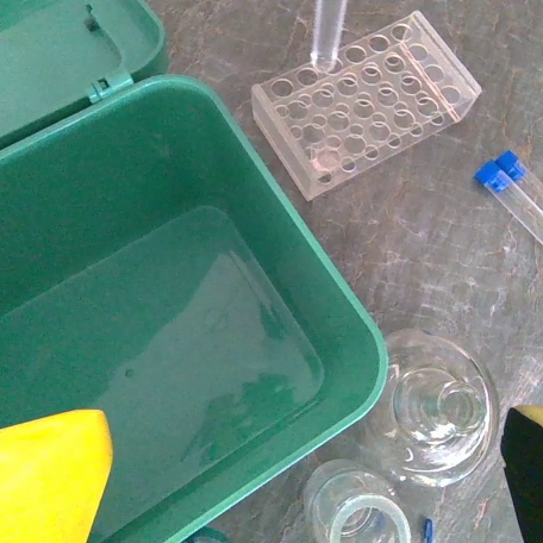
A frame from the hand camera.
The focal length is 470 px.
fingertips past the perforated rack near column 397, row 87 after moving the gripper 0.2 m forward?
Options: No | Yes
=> No
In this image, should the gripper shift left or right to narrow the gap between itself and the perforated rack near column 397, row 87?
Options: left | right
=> right
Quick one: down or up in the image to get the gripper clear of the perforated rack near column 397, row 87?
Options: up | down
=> down
